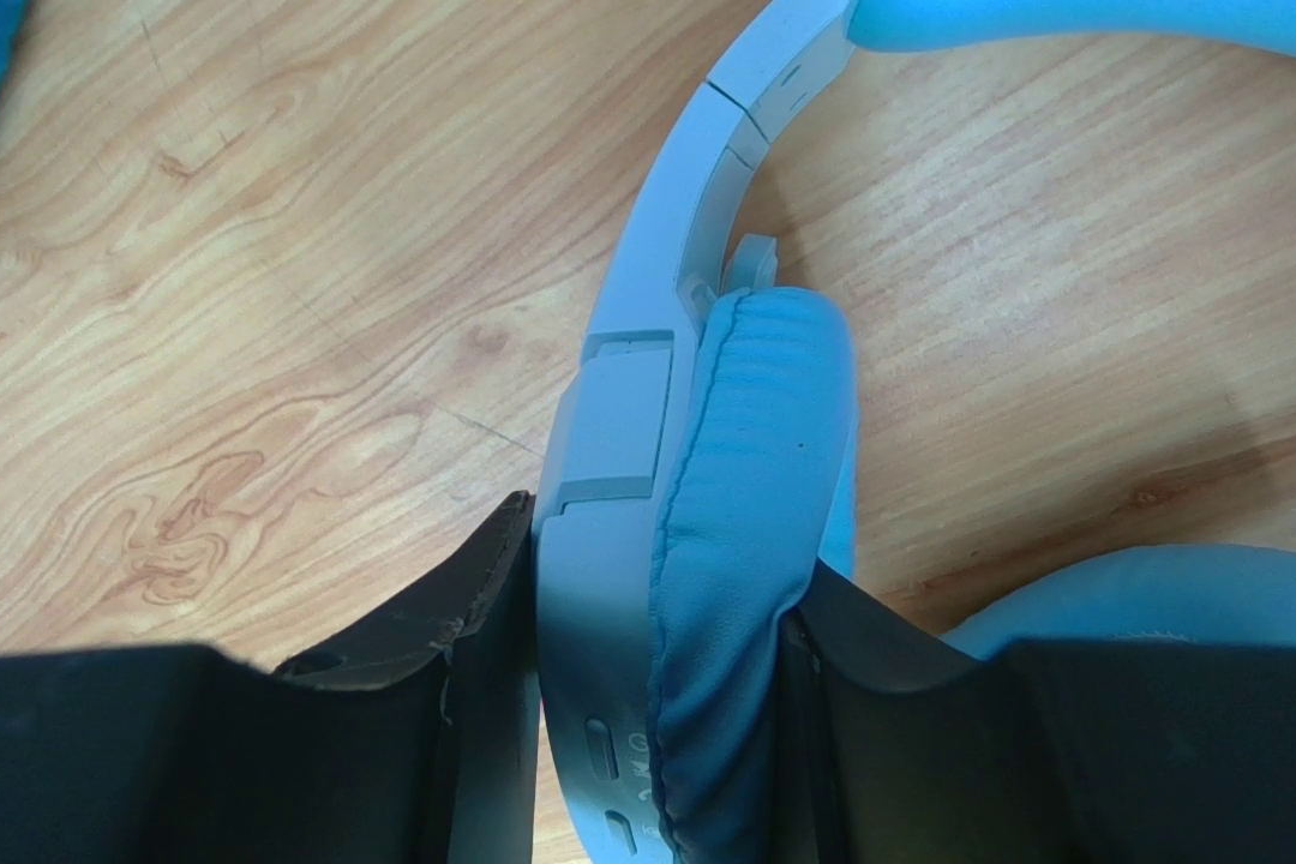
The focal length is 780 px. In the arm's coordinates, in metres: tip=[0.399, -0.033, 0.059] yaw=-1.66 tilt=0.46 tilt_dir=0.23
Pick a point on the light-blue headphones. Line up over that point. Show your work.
Light-blue headphones: at (738, 469)
Where the gripper would land: (644, 518)
Offset right in the image ≈ 0.020 m
Offset up in the image ≈ 0.029 m
Image right, in the arm's axes = (cos(yaw), sin(yaw)) = (cos(-1.66), sin(-1.66)) = (-0.089, -0.996)
Image up, in the arm's axes = (-sin(yaw), cos(yaw)) = (0.996, -0.089)
Move = offset right × image right + offset up × image up = 0.020 × (-0.089, -0.996) + 0.029 × (0.996, -0.089) = (0.027, -0.023) m
New position = tip + move = (0.399, -0.033) + (0.027, -0.023) = (0.426, -0.056) m
Distance to move = √(0.027² + (-0.023)²) = 0.035 m
Lined up to begin with (within 0.02 m)? 0.035 ≥ 0.02, so no
